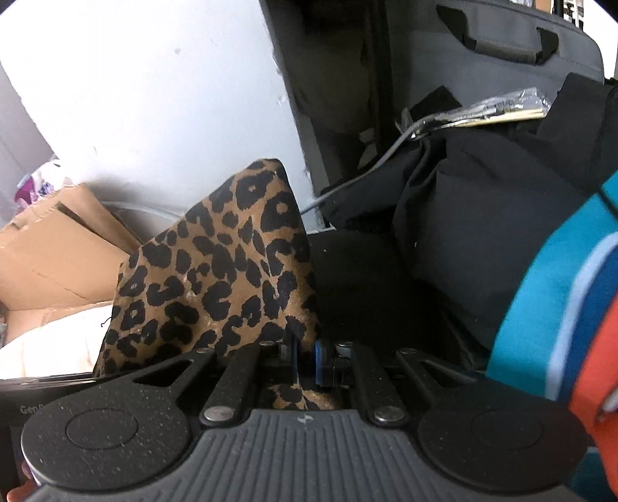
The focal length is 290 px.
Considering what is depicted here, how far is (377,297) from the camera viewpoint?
24.3 centimetres

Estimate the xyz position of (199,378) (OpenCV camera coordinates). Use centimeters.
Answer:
(-3.1, 3.5, 7.1)

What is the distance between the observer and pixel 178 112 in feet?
0.65

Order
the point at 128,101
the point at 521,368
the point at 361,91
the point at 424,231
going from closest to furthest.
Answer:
the point at 521,368, the point at 128,101, the point at 424,231, the point at 361,91

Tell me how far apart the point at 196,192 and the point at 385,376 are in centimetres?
24.4

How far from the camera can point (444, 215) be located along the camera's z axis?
22.7cm

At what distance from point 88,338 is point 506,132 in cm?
63.2

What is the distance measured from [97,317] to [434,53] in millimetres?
618

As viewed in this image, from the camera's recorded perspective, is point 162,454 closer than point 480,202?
Yes

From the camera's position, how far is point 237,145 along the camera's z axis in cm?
23.0

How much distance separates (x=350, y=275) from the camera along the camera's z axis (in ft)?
0.83

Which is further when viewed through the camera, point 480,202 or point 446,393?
point 480,202

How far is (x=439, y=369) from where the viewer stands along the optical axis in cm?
7.3

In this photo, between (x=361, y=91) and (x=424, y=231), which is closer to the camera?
(x=424, y=231)

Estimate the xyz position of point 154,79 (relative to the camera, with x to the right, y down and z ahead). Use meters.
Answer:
(-0.121, -0.137, 0.173)

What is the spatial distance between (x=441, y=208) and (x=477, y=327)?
0.10 m

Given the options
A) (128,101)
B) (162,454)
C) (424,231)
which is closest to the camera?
(162,454)

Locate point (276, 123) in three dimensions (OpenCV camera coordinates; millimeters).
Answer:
(-28, -107, 224)

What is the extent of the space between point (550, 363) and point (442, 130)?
300 mm

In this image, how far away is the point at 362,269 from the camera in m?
0.26

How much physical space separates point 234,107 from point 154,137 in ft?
0.24

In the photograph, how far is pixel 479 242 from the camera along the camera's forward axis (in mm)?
193

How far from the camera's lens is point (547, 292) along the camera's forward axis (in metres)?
0.07
